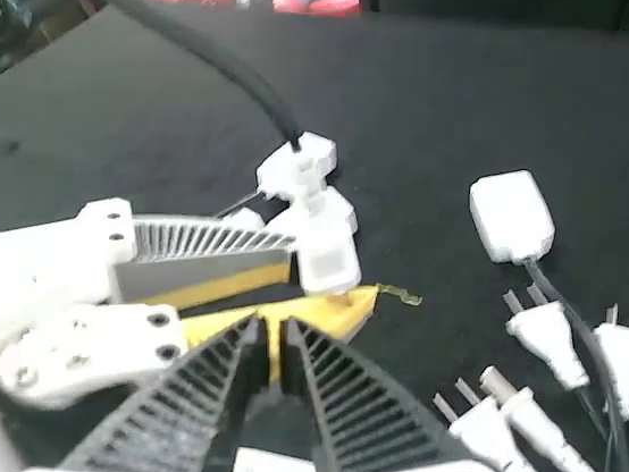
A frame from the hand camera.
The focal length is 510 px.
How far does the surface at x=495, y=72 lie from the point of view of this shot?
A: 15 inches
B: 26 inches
A
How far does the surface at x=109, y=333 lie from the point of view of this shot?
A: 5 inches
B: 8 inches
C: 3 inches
A
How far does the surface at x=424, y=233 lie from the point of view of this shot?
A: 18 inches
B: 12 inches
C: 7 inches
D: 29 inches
B
